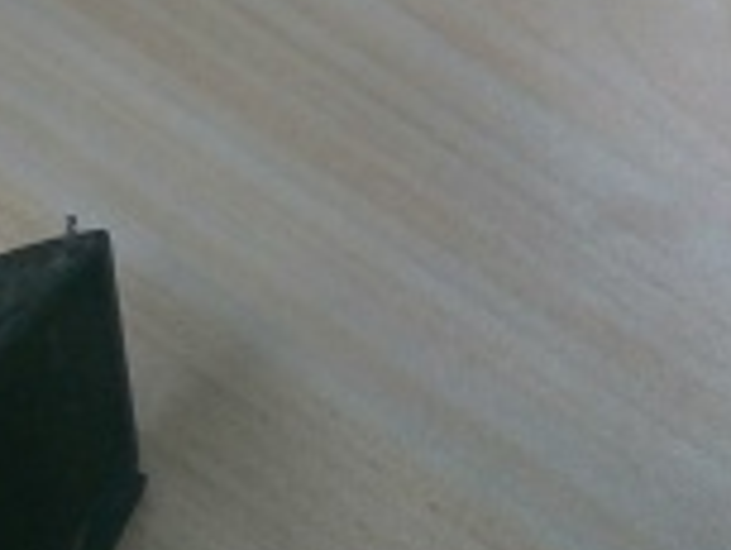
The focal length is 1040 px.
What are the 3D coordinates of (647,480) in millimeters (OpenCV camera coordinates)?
(26, 19, 94)

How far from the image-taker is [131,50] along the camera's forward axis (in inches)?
4.80

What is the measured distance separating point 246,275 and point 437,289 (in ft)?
0.064

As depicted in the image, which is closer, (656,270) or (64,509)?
(64,509)

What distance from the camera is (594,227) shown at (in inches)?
4.12

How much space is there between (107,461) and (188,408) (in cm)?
1.9

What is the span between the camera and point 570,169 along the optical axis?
0.353 feet

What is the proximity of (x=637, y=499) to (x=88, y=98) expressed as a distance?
0.240 feet

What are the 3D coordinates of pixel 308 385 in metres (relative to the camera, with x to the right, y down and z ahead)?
(-0.005, 0.010, 0.103)

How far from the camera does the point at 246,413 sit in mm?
103

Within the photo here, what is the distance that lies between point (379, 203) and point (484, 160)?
0.012 metres

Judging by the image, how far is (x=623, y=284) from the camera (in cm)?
10.2

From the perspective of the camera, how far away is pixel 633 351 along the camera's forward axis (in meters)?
0.099

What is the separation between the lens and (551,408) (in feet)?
0.321

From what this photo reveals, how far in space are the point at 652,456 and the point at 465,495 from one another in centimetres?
1.8

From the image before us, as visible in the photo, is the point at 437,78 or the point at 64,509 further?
the point at 437,78

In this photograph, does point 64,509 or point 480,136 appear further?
point 480,136

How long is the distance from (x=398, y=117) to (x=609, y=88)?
0.023 metres

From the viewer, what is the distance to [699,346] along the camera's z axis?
0.098m

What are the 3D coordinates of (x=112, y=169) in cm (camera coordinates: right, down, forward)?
(-2.6, -1.1, 11.6)

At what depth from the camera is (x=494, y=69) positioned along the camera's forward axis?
0.114 m
